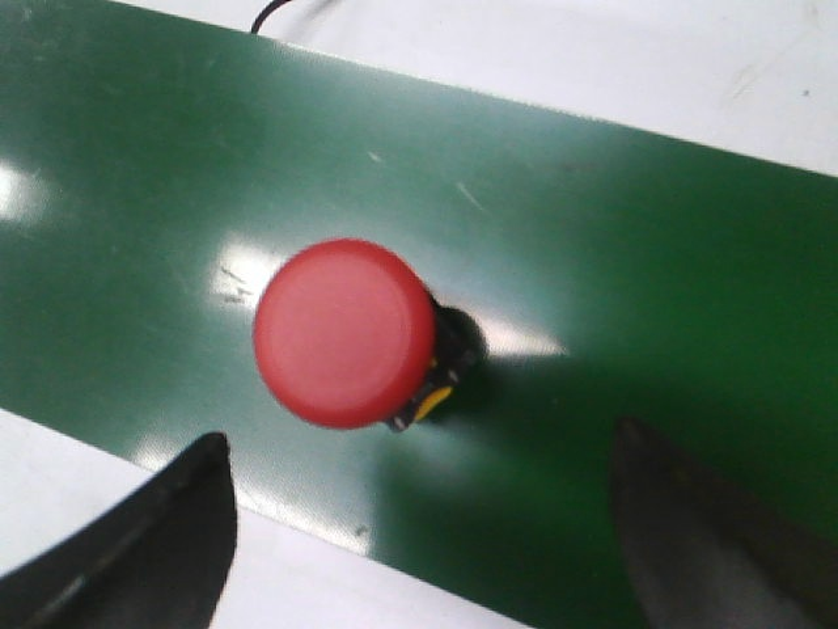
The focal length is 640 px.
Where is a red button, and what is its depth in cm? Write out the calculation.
Position in the image: (345, 315)
Opposite edges: (279, 400), (409, 269)
Span in the image = √((409 - 279)² + (400 - 269)²) = 185 px
True span ≈ 3.1 cm
Distance from the camera = focal length × true span / span in the image = 640 × 3.1 / 185 = 10.7 cm
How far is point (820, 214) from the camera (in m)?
0.19
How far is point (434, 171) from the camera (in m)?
0.21
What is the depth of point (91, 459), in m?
0.29
